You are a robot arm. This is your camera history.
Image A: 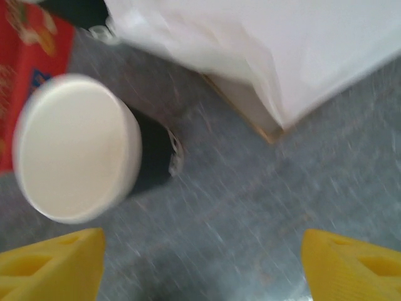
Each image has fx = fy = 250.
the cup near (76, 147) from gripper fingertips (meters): 0.10
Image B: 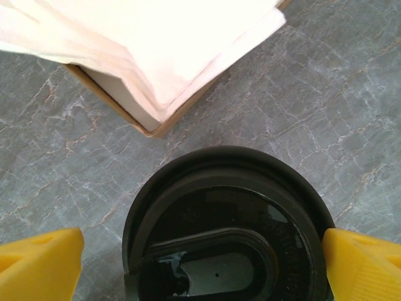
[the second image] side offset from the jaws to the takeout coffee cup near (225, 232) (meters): 0.01 right
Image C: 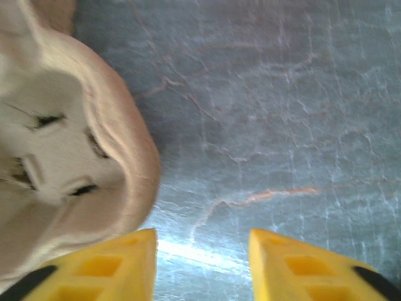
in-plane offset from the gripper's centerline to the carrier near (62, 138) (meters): 0.09 left, 0.01 up
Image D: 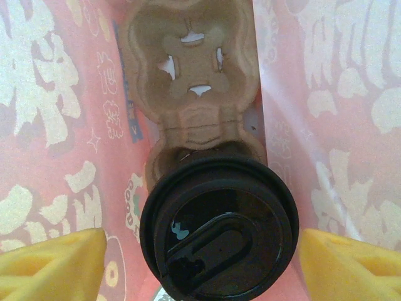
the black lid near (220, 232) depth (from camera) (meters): 0.12
